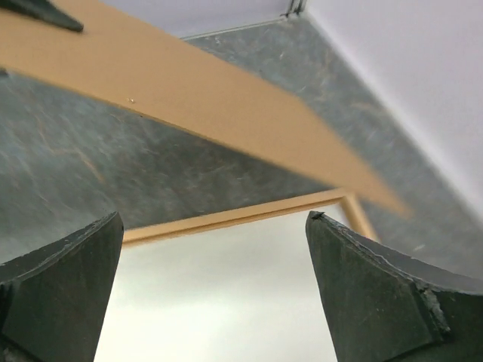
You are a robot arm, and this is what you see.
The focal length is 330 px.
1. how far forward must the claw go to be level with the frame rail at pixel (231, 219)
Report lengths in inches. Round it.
About 7 in.
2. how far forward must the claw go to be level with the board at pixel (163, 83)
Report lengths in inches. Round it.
About 6 in.
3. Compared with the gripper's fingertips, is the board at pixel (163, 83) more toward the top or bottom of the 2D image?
Top.
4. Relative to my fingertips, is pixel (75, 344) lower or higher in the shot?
Lower.
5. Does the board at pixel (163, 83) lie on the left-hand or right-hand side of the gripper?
Left.
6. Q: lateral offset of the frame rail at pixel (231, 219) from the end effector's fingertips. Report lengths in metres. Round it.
0.02 m to the right.
